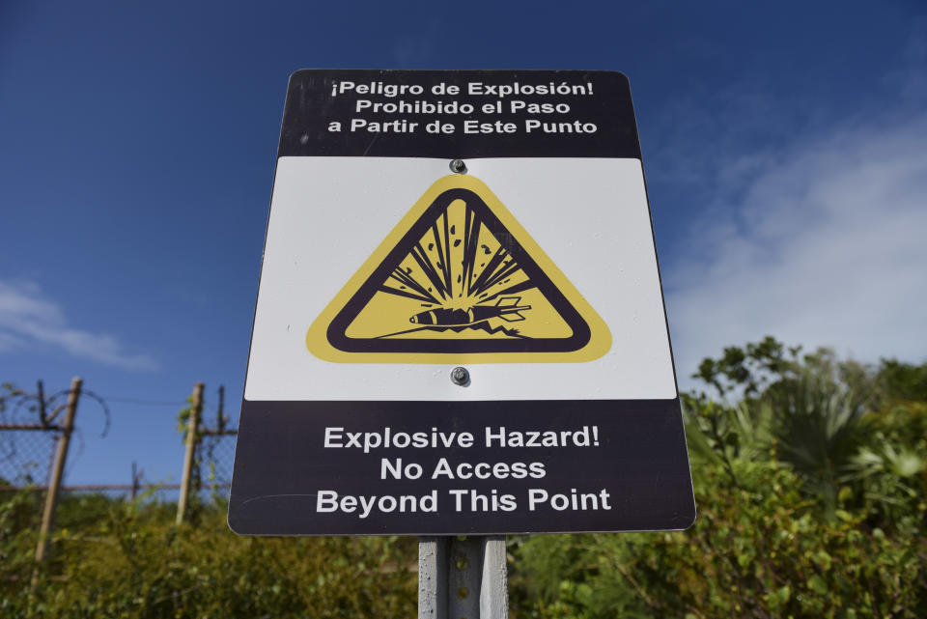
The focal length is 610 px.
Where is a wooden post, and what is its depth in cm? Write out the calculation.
Location: (57, 469)
Edges: (40, 562), (78, 379)
Size in the image = sqrt((78 - 40)**2 + (562 - 379)**2) = 187 px
Actual size ~ 140.0 cm
Depth = focal length * actual size / size in the image = 610 * 140.0 / 187 = 456.7 cm
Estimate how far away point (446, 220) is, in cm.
151.4
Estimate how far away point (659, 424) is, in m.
1.298
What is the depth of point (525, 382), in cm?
132.7
